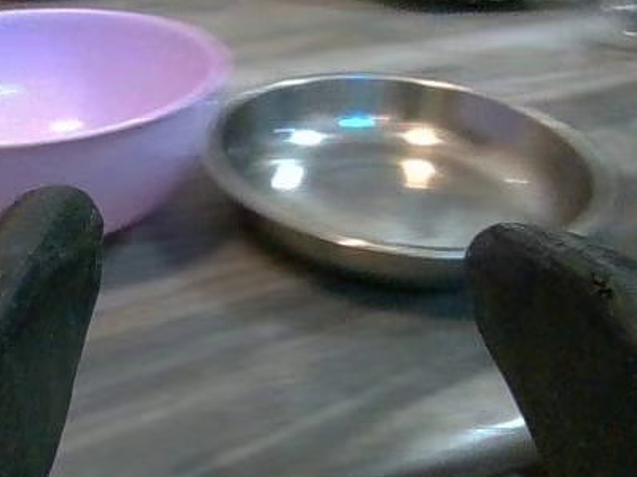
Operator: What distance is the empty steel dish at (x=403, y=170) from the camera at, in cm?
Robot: It's 29.2 cm away.
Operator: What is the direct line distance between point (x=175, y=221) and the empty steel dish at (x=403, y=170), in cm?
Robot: ~10.6 cm
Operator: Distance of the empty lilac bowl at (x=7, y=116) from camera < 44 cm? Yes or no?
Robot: Yes
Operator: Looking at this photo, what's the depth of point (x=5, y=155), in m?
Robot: The camera is 0.164 m from point (x=5, y=155).
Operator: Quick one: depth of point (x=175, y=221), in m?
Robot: Point (x=175, y=221) sits about 0.246 m away.
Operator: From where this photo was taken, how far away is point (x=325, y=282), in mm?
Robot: Depth: 226 mm.
